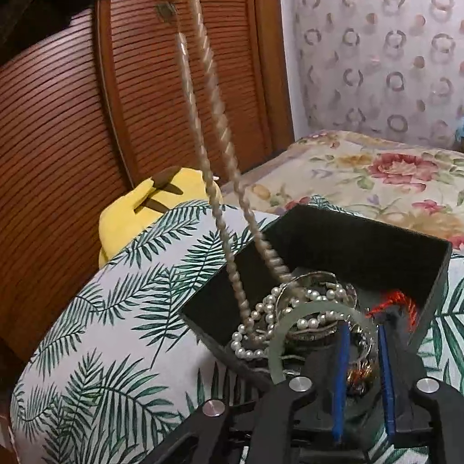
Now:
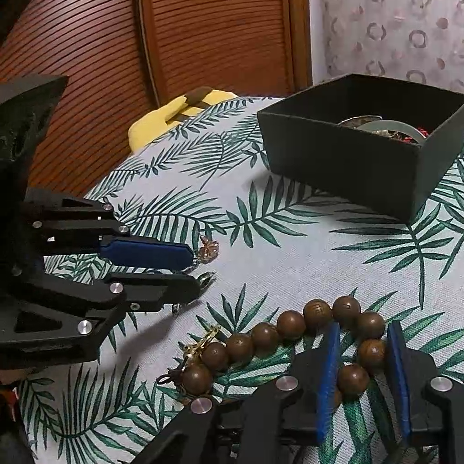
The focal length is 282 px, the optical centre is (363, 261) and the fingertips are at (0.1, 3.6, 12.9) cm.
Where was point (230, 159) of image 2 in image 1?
[176, 321]
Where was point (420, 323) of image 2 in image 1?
out of view
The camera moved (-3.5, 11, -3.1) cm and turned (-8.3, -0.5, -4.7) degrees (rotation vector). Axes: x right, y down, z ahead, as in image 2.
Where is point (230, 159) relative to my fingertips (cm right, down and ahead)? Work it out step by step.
Same point in image 1: (176, 321)
Lens distortion: too large to triangulate
Depth ≈ 24.2 cm
Right of the camera ≈ -13.1 cm
Down from the camera ≈ -10.1 cm
From the fingertips = (right, down, depth) - fingertips = (-13.1, -10.1, 24.2) - (0.1, 3.6, 12.9) = (-13.2, -13.7, 11.3) cm
Between the fingers? no
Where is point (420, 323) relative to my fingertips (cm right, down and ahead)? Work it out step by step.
Same point in image 1: out of view, so can't triangulate
Depth ≈ 13.4 cm
Right of the camera ≈ 2.8 cm
Down from the camera ≈ 3.1 cm
From the fingertips = (right, down, depth) - fingertips = (2.8, 3.1, 13.4) - (0.1, 3.6, 12.9) = (2.7, -0.5, 0.5) cm
Between the fingers? maybe
